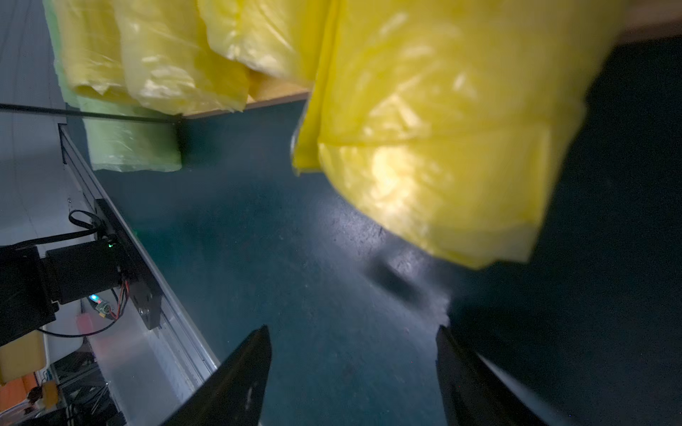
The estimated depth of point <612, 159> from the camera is 69mm.
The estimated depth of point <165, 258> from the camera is 268mm.
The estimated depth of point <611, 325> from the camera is 75mm.
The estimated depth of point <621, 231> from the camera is 71mm.
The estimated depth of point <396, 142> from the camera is 50mm.
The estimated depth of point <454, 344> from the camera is 83mm.
